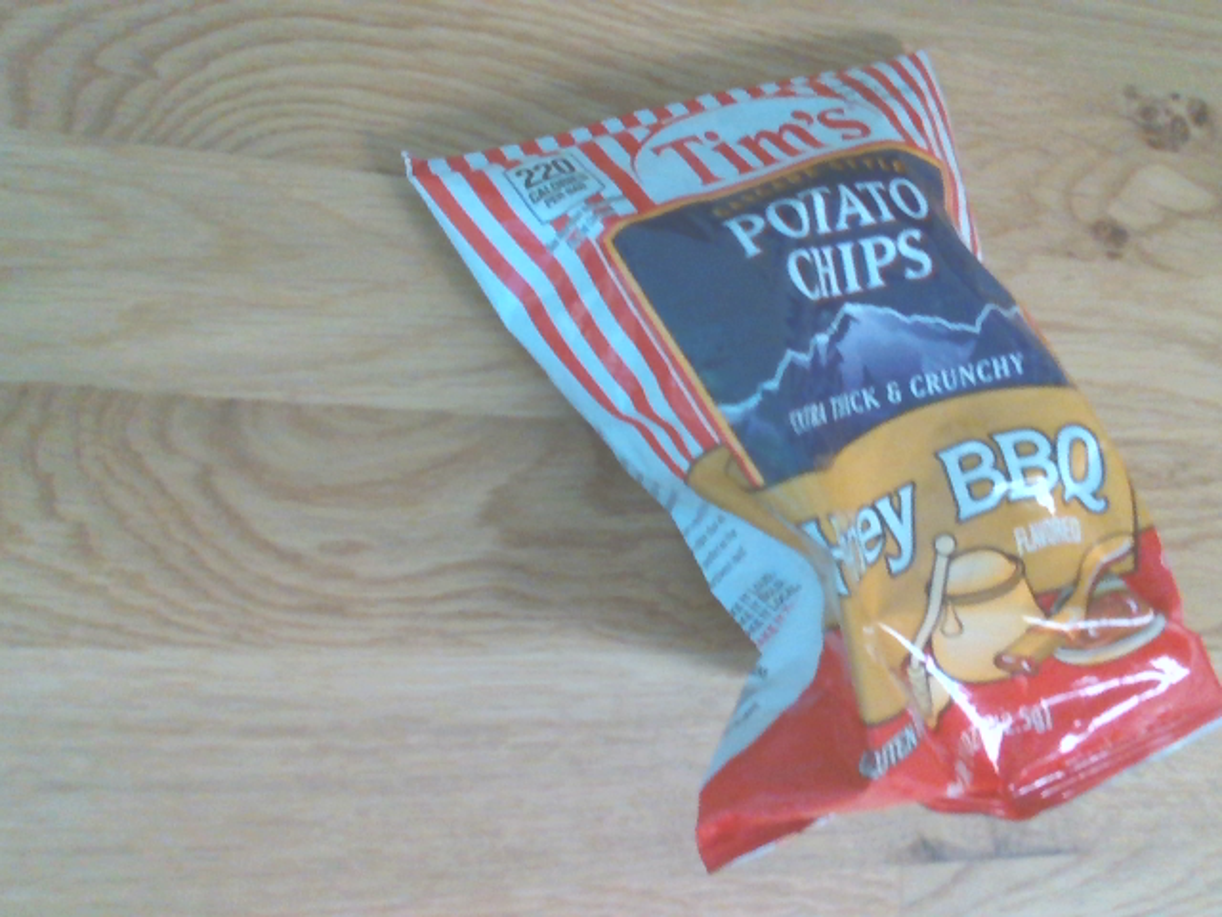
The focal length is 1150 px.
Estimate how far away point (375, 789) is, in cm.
23.4
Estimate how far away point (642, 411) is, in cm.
21.9
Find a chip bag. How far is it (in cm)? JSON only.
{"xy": [739, 272], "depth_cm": 21.3}
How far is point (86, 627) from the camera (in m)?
0.220
